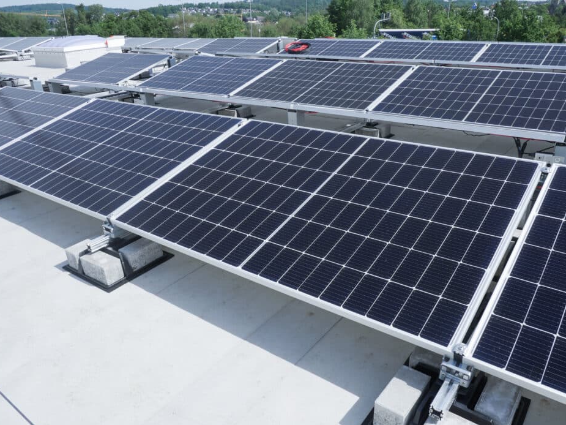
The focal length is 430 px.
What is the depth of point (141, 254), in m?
2.26
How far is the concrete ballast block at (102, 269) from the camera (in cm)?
216.9
